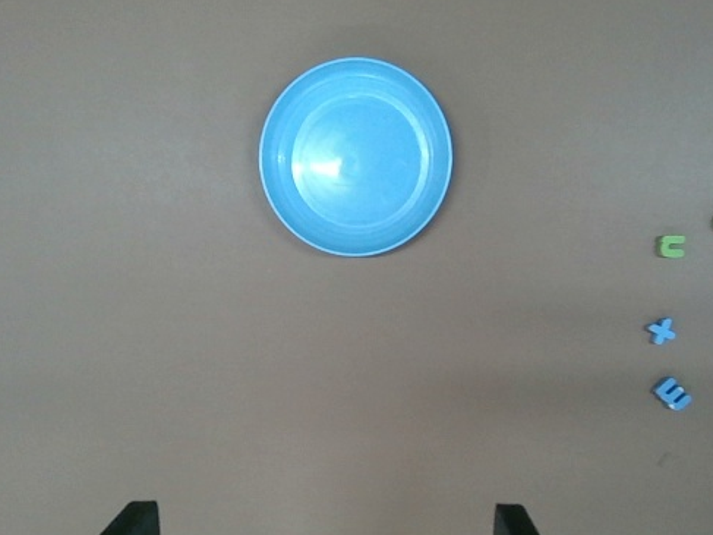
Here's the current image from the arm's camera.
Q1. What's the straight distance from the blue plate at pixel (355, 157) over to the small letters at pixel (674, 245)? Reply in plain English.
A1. Somewhere around 35.7 cm.

